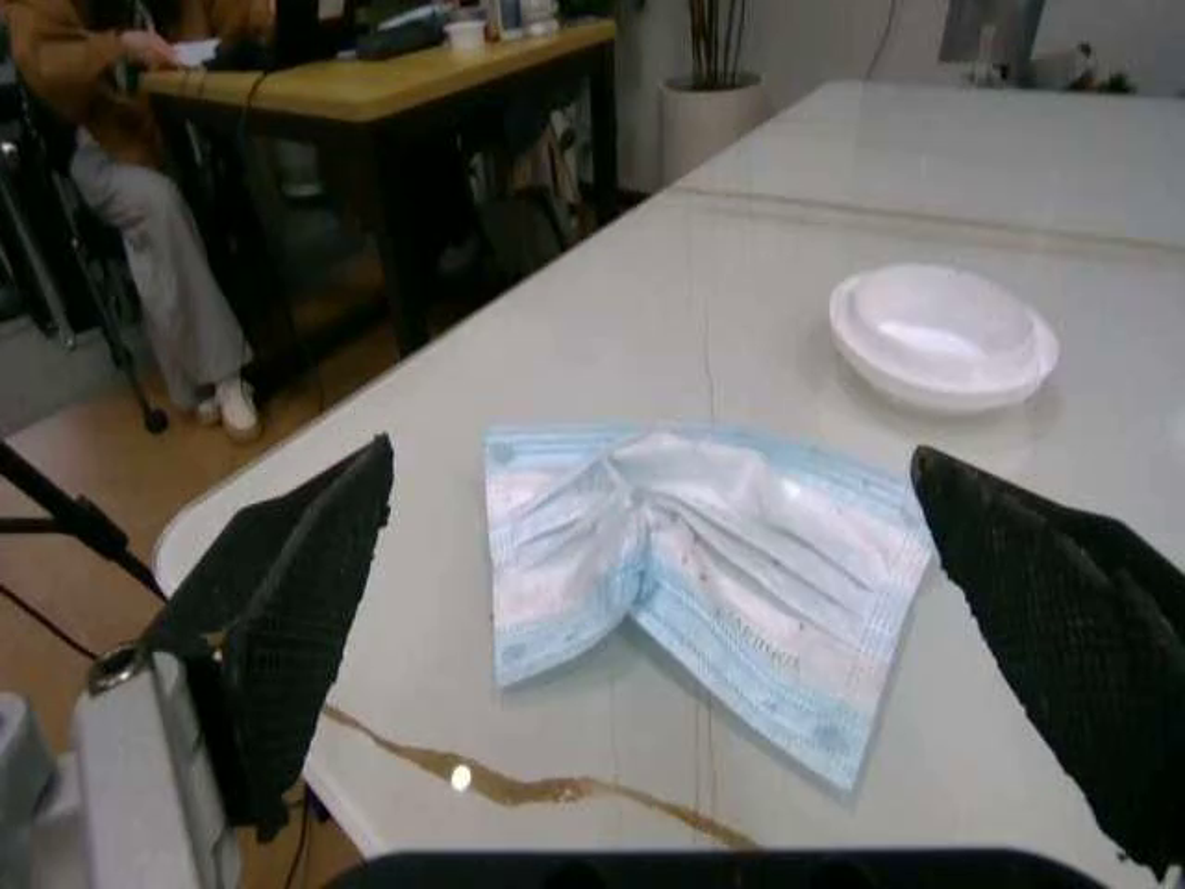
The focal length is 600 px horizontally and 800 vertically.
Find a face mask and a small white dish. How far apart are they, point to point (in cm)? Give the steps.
Face mask: at (767, 556), depth ≈ 20.3 cm
Small white dish: at (969, 360), depth ≈ 25.6 cm
Gap in the image plane ≈ 11.7 cm
Depth gap = 25.6 − 20.3 = 5.3 cm
Straight-line distance = √(gap in the image plane² + depth gap²) = √(11.7² + 5.3²) = 12.8 cm
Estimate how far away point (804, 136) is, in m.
0.554
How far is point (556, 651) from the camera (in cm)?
18.2
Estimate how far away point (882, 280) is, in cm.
29.5
